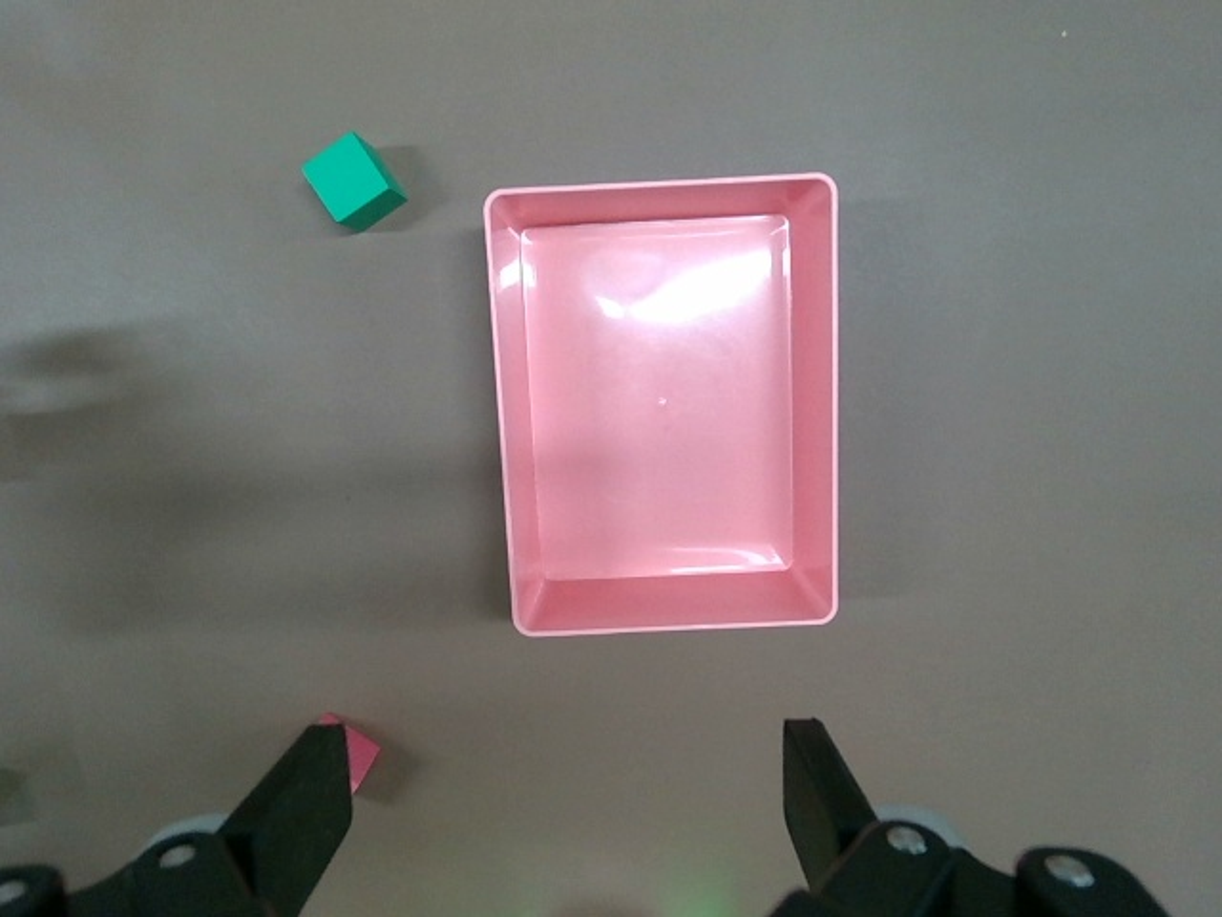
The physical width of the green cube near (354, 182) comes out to 5.6 cm.
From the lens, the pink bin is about 55.3 cm away.
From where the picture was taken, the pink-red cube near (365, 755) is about 66.6 cm away.
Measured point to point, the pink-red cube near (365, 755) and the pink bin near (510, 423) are 34.9 cm apart.
